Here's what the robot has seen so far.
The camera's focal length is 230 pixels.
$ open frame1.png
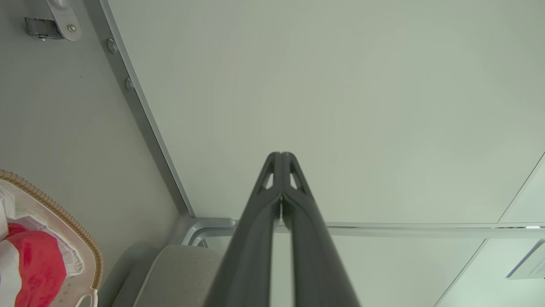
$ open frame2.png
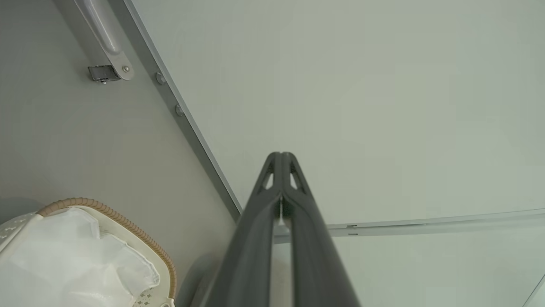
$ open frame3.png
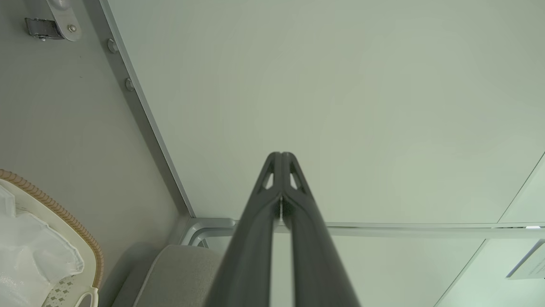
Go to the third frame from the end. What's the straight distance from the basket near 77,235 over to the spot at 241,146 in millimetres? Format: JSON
{"estimate_mm": 422}
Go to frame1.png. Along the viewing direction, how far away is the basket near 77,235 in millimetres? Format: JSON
{"estimate_mm": 372}
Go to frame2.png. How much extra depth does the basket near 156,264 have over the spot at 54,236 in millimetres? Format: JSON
{"estimate_mm": 122}
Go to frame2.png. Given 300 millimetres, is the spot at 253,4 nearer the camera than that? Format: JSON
{"estimate": false}
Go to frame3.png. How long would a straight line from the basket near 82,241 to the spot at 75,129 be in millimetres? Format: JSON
{"estimate_mm": 271}
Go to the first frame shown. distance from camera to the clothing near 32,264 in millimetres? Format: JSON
{"estimate_mm": 297}
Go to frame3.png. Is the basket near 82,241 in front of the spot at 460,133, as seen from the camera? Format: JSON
{"estimate": true}
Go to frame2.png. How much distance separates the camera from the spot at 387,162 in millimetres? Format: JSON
{"estimate_mm": 649}
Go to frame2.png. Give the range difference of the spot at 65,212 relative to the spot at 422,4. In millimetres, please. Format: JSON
{"estimate_mm": -106}
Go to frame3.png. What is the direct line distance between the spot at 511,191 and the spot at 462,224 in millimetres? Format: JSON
{"estimate_mm": 176}
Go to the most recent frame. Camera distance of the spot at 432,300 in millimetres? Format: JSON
{"estimate_mm": 1032}
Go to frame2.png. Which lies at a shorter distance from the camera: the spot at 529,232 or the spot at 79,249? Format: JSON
{"estimate": "spot at 79,249"}
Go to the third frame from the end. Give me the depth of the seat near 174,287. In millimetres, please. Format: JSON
{"estimate_mm": 588}
